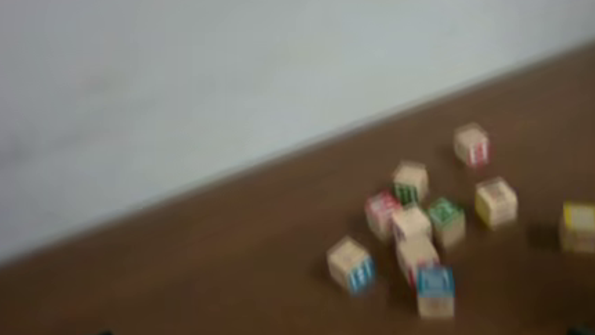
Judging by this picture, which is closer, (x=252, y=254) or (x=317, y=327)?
(x=317, y=327)

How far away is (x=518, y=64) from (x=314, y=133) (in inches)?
13.75

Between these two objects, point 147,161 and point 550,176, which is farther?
point 147,161

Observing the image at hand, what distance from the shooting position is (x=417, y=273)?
0.389 meters

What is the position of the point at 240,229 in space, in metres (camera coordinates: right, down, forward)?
(-0.066, 0.073, 0.537)

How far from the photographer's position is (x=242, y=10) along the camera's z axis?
0.526 metres

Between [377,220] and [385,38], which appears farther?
[385,38]

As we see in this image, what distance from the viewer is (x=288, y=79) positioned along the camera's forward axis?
587 millimetres

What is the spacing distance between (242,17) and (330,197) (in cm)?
23.1

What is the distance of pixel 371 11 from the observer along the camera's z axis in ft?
1.877

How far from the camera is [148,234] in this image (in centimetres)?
56.8

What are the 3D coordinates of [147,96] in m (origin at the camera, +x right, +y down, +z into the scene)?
(-0.172, -0.081, 0.544)

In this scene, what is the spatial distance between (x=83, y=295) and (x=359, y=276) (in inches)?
12.09

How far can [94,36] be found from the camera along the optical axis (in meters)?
0.496

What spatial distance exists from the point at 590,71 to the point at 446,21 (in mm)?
245

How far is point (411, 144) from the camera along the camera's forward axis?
23.45 inches

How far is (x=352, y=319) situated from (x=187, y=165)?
0.313 meters

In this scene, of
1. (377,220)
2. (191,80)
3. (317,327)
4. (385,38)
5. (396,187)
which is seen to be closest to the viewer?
(317,327)

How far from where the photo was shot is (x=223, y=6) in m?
0.518

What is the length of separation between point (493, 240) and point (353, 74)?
0.958 ft

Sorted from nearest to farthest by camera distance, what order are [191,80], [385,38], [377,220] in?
1. [377,220]
2. [191,80]
3. [385,38]

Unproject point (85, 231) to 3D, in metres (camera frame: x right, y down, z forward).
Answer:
(-0.271, 0.084, 0.600)

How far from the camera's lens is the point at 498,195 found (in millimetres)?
439
